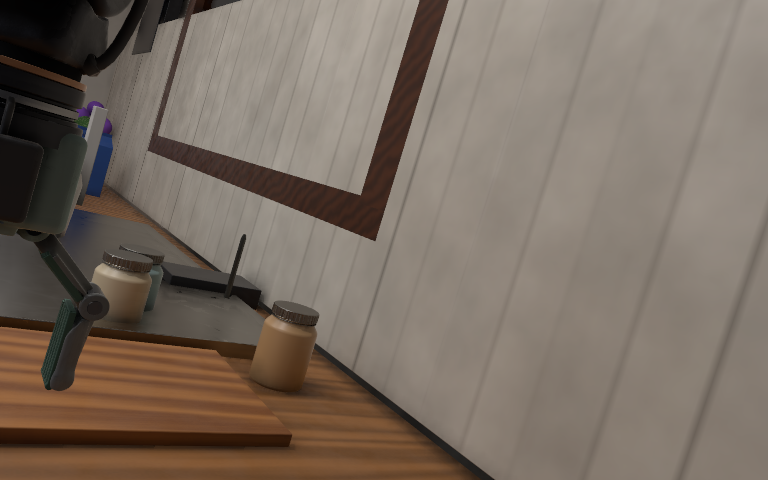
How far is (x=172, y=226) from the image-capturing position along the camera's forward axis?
7.025 ft

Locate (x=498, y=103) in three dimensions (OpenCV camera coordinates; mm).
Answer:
(183, -218, 965)

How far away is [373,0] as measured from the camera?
134.9 centimetres

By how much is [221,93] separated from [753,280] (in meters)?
1.762

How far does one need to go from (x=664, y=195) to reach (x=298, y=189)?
0.909m

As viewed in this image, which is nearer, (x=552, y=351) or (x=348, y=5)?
(x=552, y=351)

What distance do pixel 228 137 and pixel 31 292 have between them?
0.988 metres

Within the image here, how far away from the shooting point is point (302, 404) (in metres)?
0.940

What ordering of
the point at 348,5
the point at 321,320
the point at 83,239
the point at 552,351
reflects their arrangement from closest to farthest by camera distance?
the point at 552,351
the point at 321,320
the point at 348,5
the point at 83,239

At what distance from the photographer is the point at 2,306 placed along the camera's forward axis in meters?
0.886

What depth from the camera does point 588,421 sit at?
72.9 cm

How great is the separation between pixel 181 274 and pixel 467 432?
787 millimetres

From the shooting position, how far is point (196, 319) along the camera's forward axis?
1126 millimetres

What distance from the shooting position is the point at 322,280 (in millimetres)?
1274

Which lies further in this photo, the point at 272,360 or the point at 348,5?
the point at 348,5

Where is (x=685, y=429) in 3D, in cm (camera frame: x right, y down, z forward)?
(31.8, 20.0, 63.9)

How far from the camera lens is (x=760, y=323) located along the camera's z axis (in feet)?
1.982

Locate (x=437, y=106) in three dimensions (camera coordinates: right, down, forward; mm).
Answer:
(96, -240, 1088)

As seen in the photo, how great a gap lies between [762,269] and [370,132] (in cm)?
79.5

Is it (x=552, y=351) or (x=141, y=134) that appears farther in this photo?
(x=141, y=134)

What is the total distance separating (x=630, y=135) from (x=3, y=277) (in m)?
1.009

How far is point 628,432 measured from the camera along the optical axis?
0.687 meters

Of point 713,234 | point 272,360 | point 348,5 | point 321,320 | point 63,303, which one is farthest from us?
point 348,5
